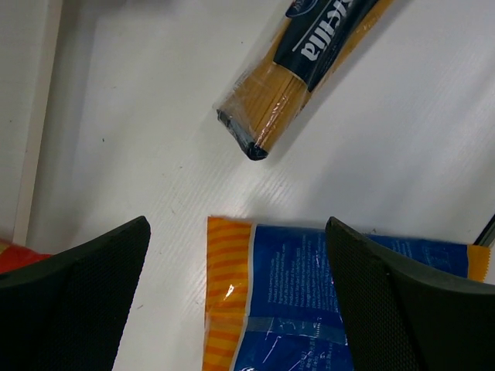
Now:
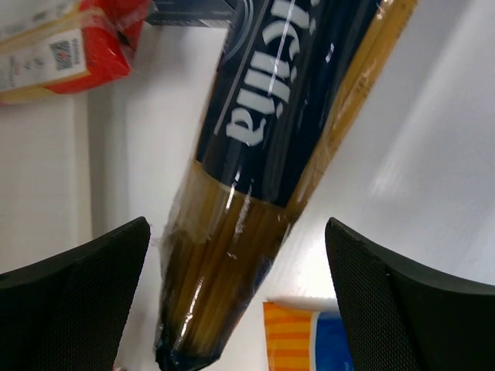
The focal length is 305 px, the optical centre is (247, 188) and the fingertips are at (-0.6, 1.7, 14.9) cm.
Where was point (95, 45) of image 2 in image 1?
out of view
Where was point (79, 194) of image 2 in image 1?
[39, 86]
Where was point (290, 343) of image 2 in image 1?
[231, 243]
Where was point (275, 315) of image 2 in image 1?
[218, 225]
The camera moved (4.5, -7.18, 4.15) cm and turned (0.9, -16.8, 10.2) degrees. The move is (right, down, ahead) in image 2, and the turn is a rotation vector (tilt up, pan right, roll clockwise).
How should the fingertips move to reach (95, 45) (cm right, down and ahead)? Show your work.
Match in image 1: out of view, so can't triangulate
Depth by eye ≈ 24.1 cm
Right of the camera ≈ -12.2 cm
Down from the camera ≈ -11.5 cm
From the fingertips = (right, down, depth) − fingertips = (-12.2, -11.5, 24.1) − (-0.6, 1.7, 14.9) = (-11.6, -13.2, 9.2) cm
Between the fingers? no
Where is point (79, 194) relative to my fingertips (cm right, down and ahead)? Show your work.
Match in image 1: (39, 86)
Lens distortion: small
Corrected for the turn = (39, 86) rotated by (-0.9, 16.8, -10.2) degrees = (140, 131)
Shift in y = 131 − 194 = -63 px
Pixels from centre = 131 − 188 = -57 px
Depth = (focal length × move down − pixels from centre × move ahead) ÷ shift = (305 × (-7.18) − (-57) × 4.15) ÷ (-63) = (-2189.9 − (-236.55)) ÷ (-63) = -1953.35 ÷ (-63) = 31.0 cm
Right of the camera ≈ -17.3 cm
Down from the camera ≈ 0.6 cm
From the fingertips = (right, down, depth) − fingertips = (-17.3, 0.6, 31.0) − (-0.6, 1.7, 14.9) = (-16.7, -1.1, 16.1) cm
Between the fingers? no
